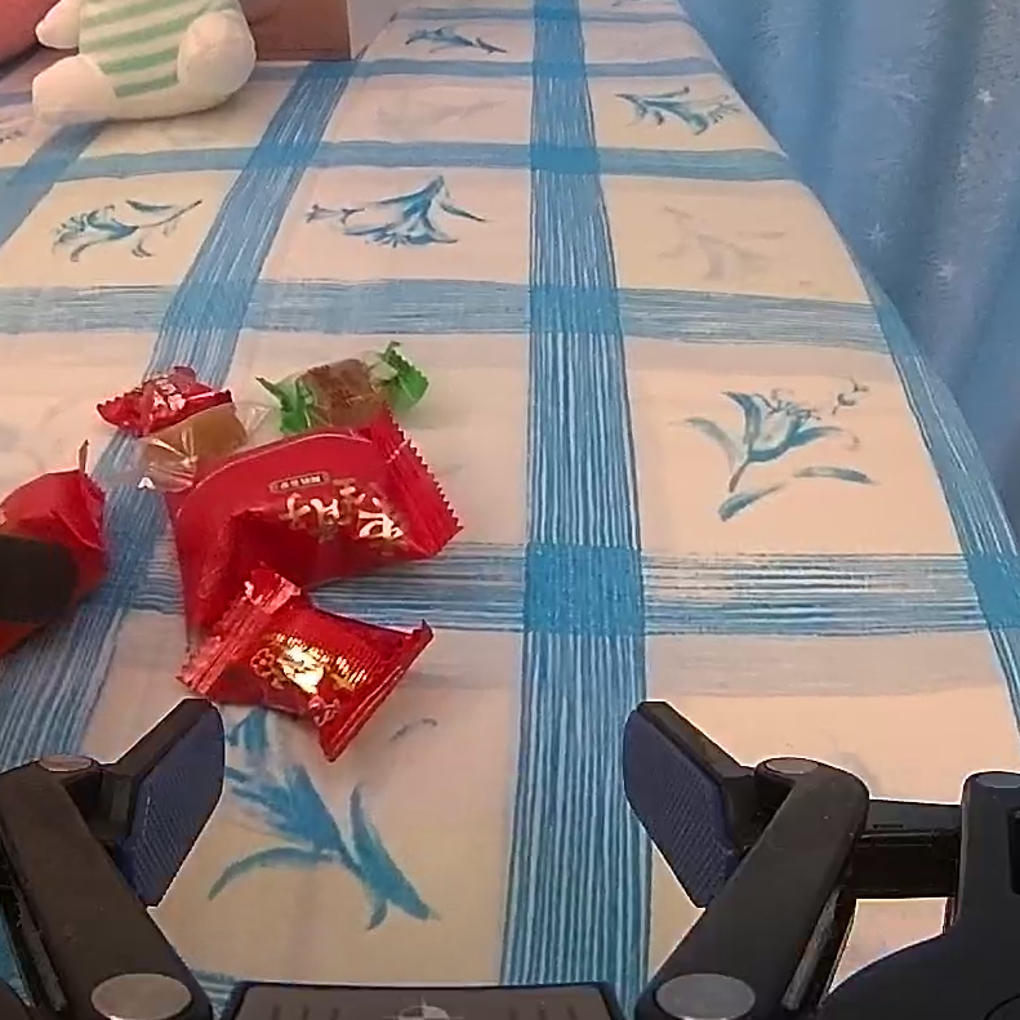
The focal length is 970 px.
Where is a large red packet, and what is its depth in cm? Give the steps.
Pixel: (320, 508)
Edges: (177, 555), (431, 474)
Size in the image = sqrt((431 - 177)**2 + (555 - 474)**2) = 267 px
Real size ~ 6.2 cm
Depth = focal length * real size / size in the image = 970 * 6.2 / 267 = 22.5 cm
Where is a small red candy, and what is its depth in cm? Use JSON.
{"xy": [284, 654], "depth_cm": 19.7}
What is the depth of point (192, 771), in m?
0.113
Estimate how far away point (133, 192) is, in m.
0.377
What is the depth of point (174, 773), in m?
0.106
